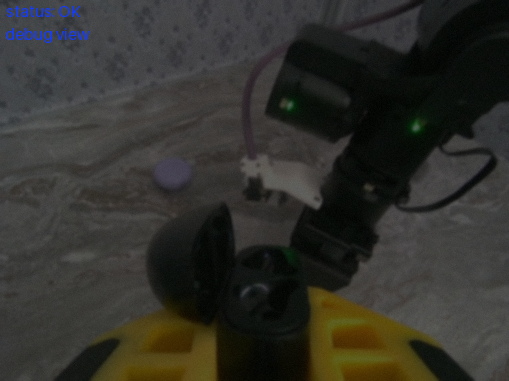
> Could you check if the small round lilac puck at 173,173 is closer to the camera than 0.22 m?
No.
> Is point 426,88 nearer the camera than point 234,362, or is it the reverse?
point 234,362
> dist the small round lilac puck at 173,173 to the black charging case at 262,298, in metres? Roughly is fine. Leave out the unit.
0.35
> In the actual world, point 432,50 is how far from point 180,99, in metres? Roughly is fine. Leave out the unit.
0.45
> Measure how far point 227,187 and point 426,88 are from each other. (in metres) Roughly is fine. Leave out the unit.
0.29
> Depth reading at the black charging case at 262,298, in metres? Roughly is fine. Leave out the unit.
0.08
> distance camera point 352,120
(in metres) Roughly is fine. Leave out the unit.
0.21
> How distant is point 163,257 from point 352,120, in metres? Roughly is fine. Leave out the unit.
0.18
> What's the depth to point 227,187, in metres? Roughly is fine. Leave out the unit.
0.43
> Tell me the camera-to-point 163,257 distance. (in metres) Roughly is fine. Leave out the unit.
0.07
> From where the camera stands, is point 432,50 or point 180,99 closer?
point 432,50
